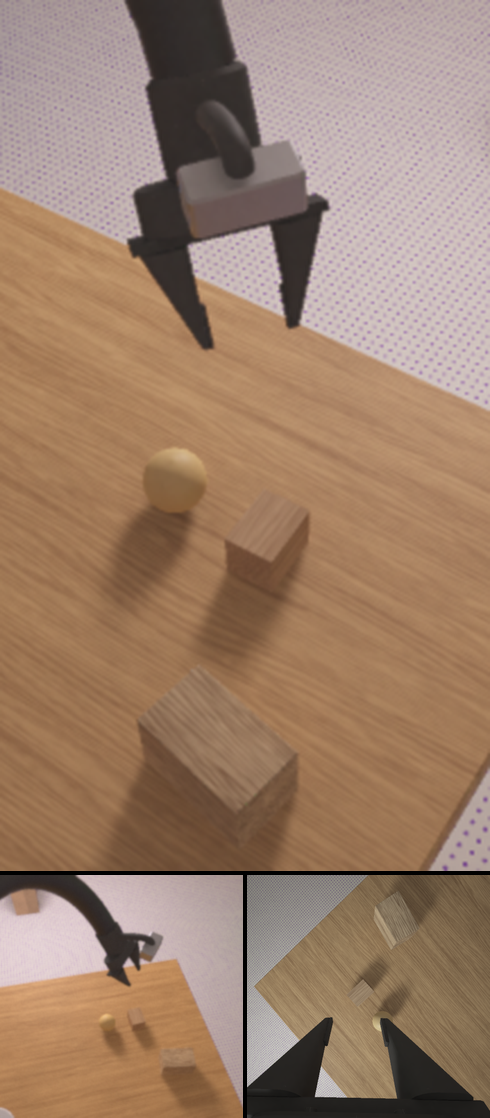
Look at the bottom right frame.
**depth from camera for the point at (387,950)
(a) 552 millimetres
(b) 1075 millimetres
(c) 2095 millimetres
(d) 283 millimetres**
(d)

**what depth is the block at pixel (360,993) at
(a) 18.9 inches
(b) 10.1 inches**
(b)

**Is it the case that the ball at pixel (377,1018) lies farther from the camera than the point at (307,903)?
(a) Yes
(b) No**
(b)

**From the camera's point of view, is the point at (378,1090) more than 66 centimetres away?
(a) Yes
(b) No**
(b)

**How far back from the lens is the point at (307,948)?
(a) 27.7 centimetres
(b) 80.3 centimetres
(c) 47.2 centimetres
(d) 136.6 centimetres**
(a)

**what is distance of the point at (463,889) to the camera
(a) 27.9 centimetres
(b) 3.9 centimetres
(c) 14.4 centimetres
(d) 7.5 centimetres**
(a)

